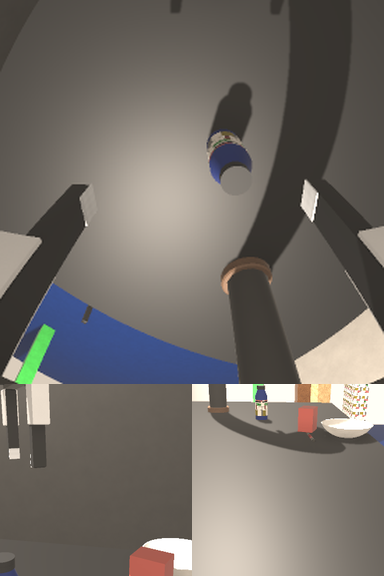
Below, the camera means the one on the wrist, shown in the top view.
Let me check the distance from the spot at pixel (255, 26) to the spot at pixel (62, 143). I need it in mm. 319 millimetres
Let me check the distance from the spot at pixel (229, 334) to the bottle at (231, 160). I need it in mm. 469 millimetres
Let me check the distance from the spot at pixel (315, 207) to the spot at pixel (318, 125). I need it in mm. 275 millimetres
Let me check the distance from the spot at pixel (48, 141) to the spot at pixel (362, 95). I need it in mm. 481 millimetres
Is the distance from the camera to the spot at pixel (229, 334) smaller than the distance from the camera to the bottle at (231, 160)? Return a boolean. false
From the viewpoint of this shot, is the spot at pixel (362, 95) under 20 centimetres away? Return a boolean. false
